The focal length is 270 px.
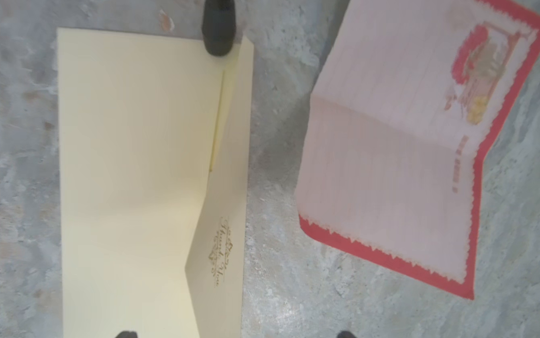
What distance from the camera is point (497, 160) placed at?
0.209 metres

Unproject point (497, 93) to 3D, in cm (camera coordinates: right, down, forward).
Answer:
(14.7, -4.6, 20.6)

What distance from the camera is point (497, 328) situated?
21.5 centimetres

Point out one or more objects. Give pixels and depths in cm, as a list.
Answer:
- letter paper [390, 133]: 19.1 cm
- envelope [135, 192]: 15.4 cm

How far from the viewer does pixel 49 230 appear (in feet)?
0.469

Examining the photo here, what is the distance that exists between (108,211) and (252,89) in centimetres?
11.2

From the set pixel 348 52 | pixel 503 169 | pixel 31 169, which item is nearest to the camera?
pixel 31 169

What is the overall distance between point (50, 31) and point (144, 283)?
148mm

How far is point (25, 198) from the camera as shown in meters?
0.140

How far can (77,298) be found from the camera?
147mm

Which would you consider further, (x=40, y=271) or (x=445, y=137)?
(x=445, y=137)

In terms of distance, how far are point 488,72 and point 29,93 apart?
0.287 metres

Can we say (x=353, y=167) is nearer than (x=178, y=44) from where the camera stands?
No

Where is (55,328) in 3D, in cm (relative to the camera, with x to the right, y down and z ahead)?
(-13.4, 9.2, 14.4)

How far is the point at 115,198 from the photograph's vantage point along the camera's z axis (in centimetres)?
15.1

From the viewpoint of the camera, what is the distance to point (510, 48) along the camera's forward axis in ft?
0.678

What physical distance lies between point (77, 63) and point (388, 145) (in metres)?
0.197

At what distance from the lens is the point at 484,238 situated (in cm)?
21.0
